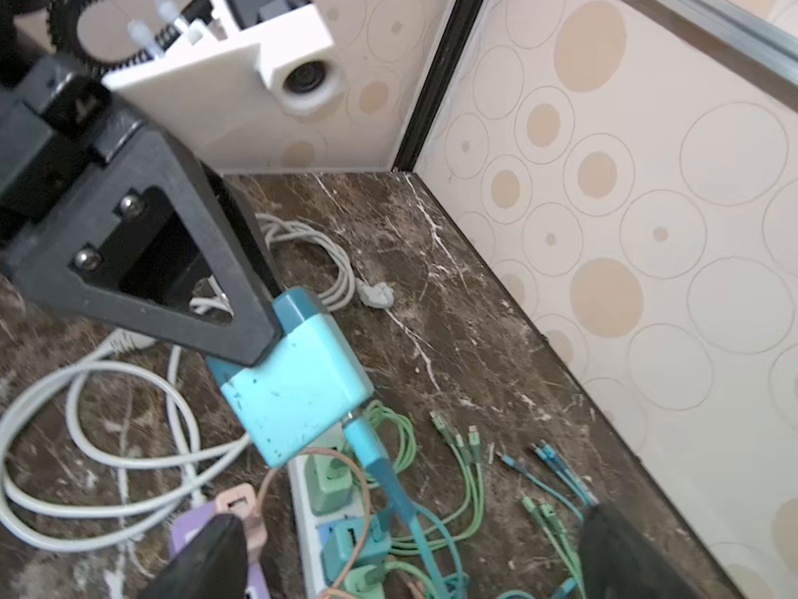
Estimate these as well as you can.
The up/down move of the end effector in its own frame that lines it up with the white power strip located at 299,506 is 0.25 m down.
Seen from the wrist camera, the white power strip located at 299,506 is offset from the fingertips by 0.09 m to the left.
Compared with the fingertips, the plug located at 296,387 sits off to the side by 0.04 m to the left.
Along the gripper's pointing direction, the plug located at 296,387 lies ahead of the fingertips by 0.06 m.
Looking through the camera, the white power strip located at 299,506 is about 0.39 m away.
